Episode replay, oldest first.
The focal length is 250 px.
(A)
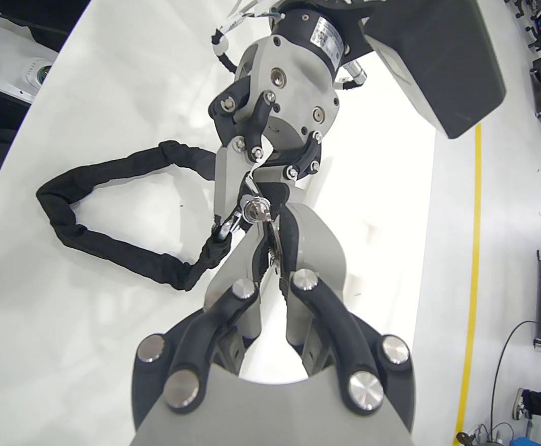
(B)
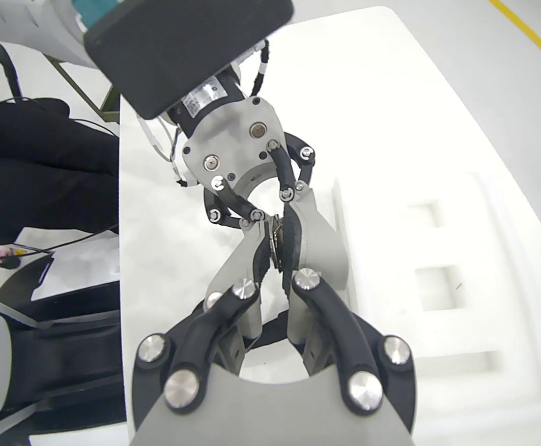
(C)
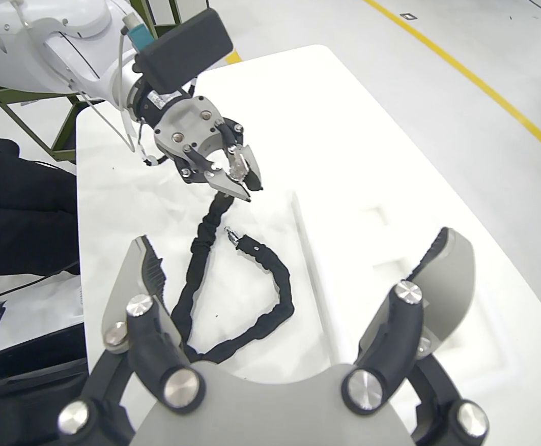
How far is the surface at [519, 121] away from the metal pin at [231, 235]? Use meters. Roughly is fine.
about 2.0 m
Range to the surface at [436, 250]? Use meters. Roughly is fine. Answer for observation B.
about 0.3 m
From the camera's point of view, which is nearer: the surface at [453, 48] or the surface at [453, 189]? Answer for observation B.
the surface at [453, 189]
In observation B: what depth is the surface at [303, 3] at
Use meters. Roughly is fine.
about 1.5 m
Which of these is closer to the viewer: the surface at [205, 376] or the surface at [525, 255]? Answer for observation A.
the surface at [205, 376]
